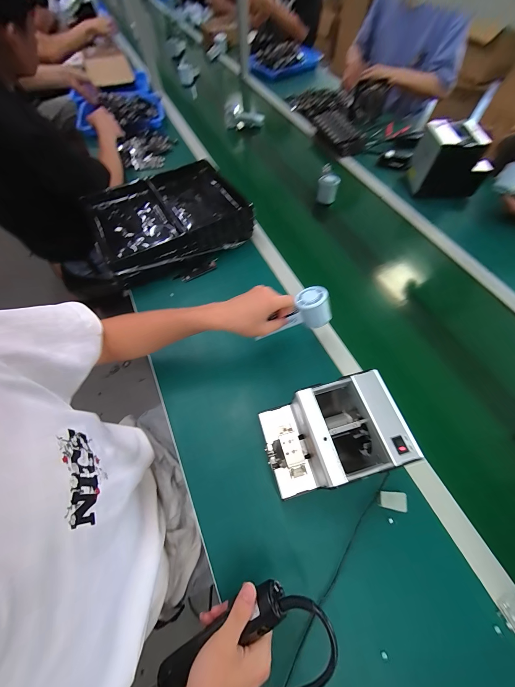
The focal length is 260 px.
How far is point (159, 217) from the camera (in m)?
0.646
